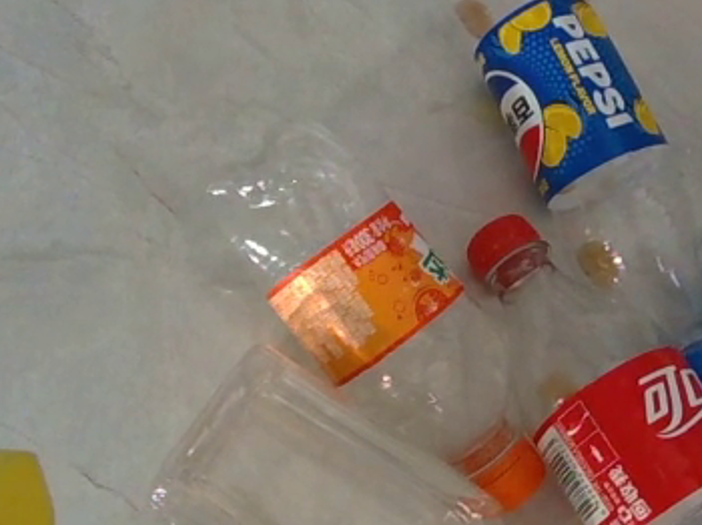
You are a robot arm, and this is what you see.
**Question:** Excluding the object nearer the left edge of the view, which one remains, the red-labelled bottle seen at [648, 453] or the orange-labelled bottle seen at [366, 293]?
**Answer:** the red-labelled bottle

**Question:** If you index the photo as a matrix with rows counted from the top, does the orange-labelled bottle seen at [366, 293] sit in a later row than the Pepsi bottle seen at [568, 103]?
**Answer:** yes

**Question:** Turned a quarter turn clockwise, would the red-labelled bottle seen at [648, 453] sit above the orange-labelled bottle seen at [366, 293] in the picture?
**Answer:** no

